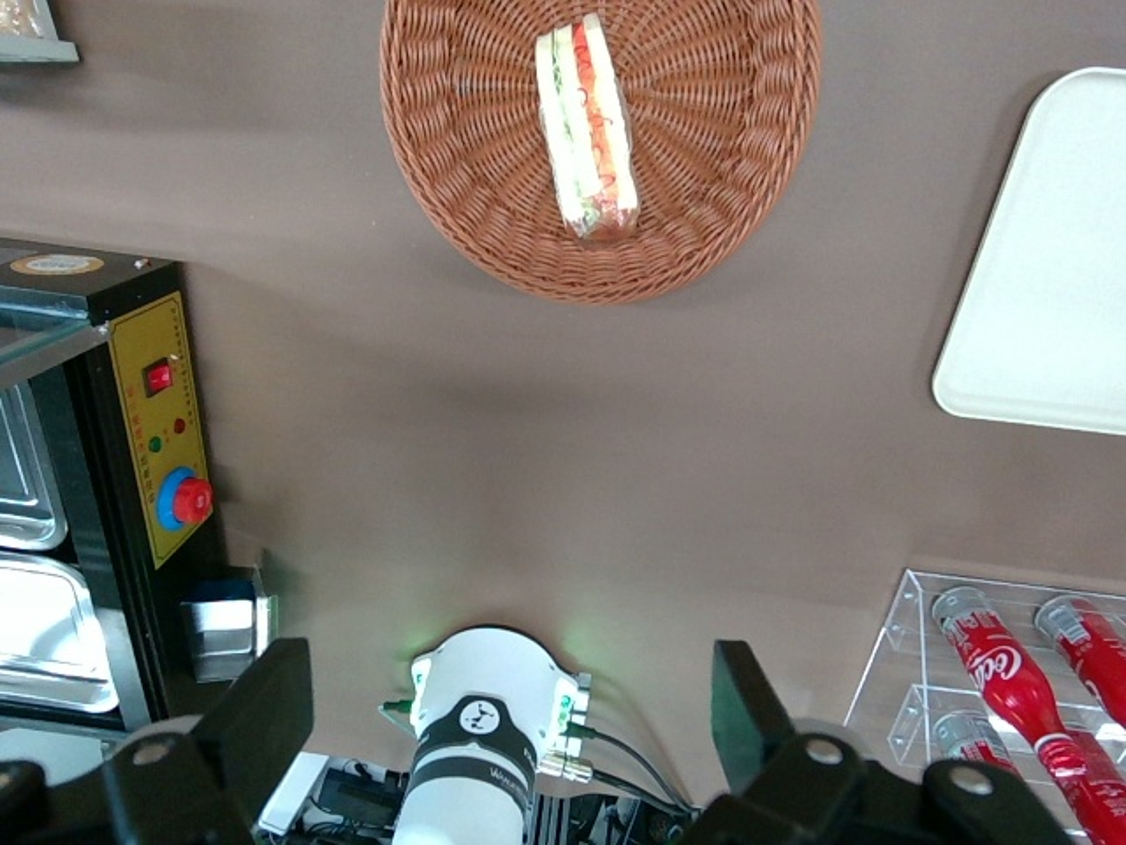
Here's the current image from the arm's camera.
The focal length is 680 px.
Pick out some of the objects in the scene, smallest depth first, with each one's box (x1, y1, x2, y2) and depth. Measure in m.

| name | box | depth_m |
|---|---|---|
| wrapped sandwich | [535, 14, 639, 241] | 0.436 |
| round wicker basket | [380, 0, 820, 305] | 0.489 |
| white plastic tray | [932, 69, 1126, 435] | 0.548 |
| silver metal tray | [0, 384, 67, 551] | 0.588 |
| red cola bottle | [1035, 595, 1126, 727] | 0.599 |
| silver metal tray | [0, 553, 118, 713] | 0.677 |
| clear plastic organizer | [846, 570, 1126, 841] | 0.726 |

